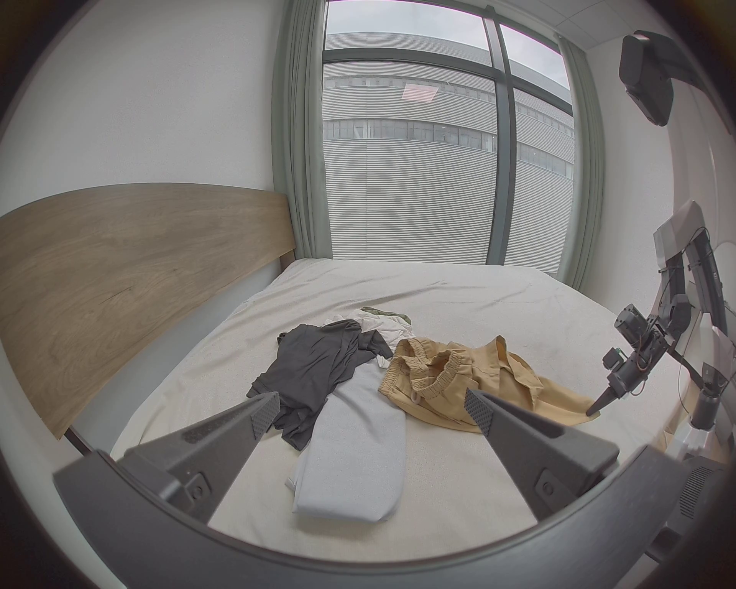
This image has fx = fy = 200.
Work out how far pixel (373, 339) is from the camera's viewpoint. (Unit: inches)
In this image, the depth of pixel (373, 339) is roughly 19.7 inches.
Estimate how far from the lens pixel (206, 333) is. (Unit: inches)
The camera sees pixel (206, 333) at a depth of 22.1 inches.
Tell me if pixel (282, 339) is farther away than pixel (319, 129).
No
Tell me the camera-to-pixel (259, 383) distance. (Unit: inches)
Pixel (259, 383) appears at a camera distance of 13.6 inches.
